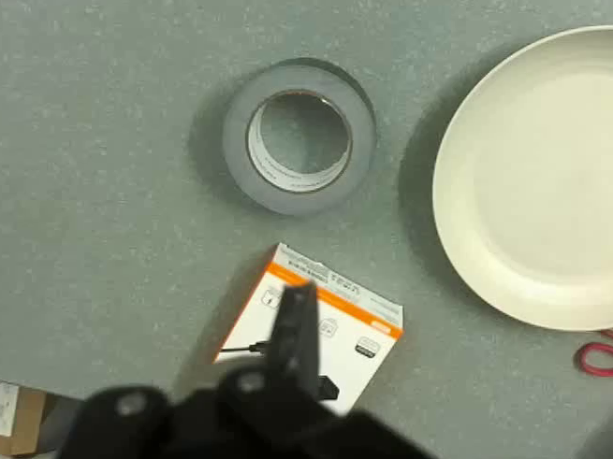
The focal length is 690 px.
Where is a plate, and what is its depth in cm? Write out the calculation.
Pixel: (596, 174)
Edges: (594, 27), (594, 329)
Size in the image = 329 - 27 = 302 px
Real size: about 25.3 cm
Depth = focal length * real size / size in the image = 690 * 25.3 / 302 = 57.8 cm
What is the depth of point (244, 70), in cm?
55.6
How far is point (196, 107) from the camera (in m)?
0.568
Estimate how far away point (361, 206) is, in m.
0.595
